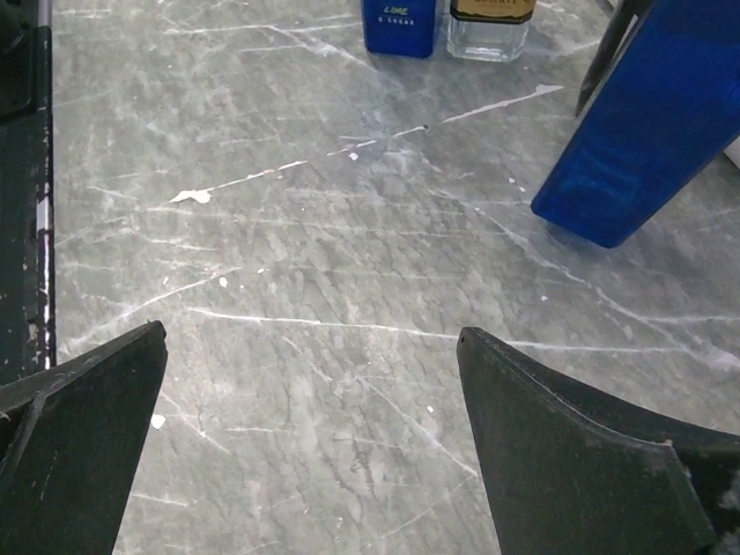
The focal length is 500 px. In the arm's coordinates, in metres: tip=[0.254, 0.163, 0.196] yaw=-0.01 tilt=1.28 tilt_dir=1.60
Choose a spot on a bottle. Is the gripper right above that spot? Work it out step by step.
Bottle: pixel (494, 28)
Where the gripper would land: (359, 422)
Error right in the image ≈ 0.116 m
Error up in the image ≈ 0.289 m
Image right, in the arm's axes = (cos(yaw), sin(yaw)) = (cos(-0.01), sin(-0.01)) = (1.000, -0.010)
Image up, in the arm's axes = (-sin(yaw), cos(yaw)) = (0.010, 1.000)
Move = error right · image right + error up · image up = 0.116 · (1.000, -0.010) + 0.289 · (0.010, 1.000) = (0.119, 0.288) m
Goal = tip + move = (0.254, 0.163) + (0.119, 0.288) = (0.373, 0.451) m
Distance to move = √(0.119² + 0.288²) = 0.312 m
Lined up (within 0.02 m)? 0.312 ≥ 0.02, so no
